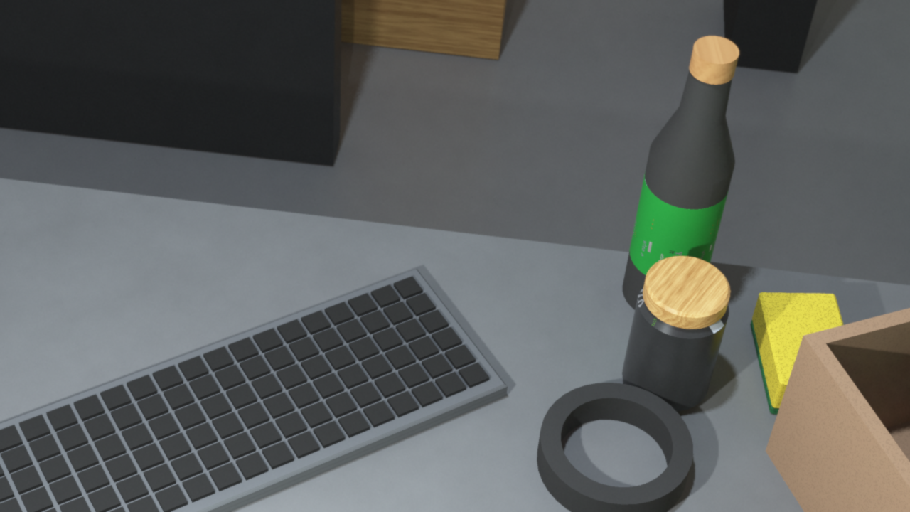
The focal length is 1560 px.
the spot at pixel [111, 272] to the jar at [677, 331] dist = 426 mm
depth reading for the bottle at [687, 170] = 1067 mm
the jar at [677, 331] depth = 1044 mm
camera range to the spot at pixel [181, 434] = 1043 mm
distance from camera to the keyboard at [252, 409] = 1062 mm
